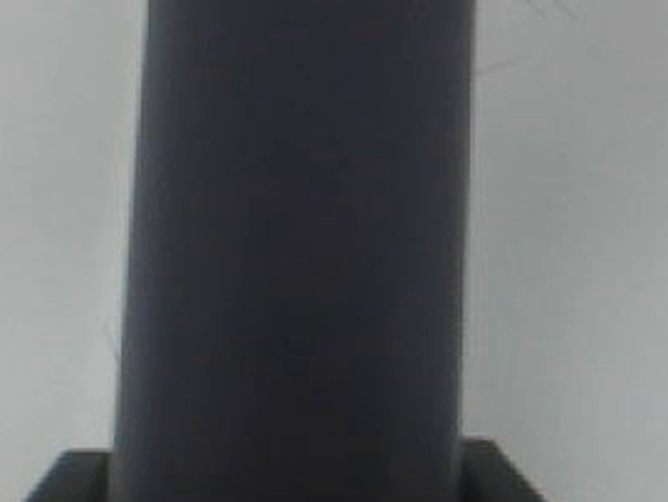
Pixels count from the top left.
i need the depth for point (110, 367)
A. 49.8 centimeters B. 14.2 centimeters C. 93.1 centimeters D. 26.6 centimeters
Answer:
D
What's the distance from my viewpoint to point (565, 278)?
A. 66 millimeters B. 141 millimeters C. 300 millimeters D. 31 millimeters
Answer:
C
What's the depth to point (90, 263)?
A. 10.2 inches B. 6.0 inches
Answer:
A
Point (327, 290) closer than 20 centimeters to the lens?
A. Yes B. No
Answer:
A
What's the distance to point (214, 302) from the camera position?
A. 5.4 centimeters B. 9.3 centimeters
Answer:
B
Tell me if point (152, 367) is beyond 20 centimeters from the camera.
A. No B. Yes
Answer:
A
